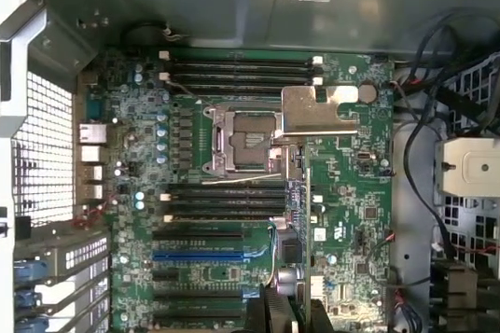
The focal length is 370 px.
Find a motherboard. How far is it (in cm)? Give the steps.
Location: (228, 190)
Opposite edges: (81, 203), (390, 205)
Apparent span = √((390 - 81)² + (205 - 203)²) = 309 px
Physical span ≈ 30.2 cm
Depth = focal length · physical span / apparent span = 370 · 30.2 / 309 = 36.2 cm
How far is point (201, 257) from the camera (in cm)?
36.9
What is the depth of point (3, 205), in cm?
21.4
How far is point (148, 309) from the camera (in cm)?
36.9
